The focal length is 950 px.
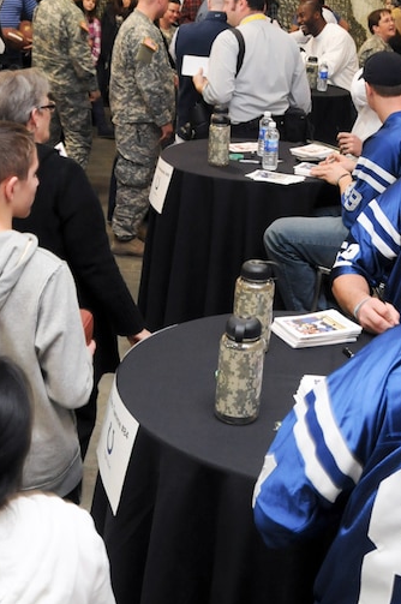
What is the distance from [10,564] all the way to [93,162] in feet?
22.2

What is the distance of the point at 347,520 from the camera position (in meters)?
1.39

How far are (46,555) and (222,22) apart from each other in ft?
16.3

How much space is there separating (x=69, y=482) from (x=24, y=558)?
1.07 metres

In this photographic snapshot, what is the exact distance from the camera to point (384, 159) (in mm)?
3166

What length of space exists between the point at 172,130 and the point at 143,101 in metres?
0.75

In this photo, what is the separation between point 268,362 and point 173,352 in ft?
0.72

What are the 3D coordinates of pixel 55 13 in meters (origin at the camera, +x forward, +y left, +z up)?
(5.73, 0.88, 1.75)

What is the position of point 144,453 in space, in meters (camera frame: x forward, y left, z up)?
(1.84, 0.10, -0.28)

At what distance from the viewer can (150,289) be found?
14.1 feet

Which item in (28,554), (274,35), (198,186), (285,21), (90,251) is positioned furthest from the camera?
(285,21)

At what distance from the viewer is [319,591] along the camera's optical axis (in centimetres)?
150

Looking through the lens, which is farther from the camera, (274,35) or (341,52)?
(341,52)

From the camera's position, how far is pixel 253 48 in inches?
186

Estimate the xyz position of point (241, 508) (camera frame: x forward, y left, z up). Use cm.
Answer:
(172, -8, -37)

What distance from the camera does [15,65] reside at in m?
7.29

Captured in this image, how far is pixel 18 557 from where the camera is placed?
1.22 m

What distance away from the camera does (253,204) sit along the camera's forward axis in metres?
4.02

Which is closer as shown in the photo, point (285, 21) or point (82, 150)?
point (82, 150)

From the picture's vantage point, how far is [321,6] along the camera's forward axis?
699 cm

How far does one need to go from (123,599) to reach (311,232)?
216 cm

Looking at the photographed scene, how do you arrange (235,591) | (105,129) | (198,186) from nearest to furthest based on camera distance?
(235,591)
(198,186)
(105,129)
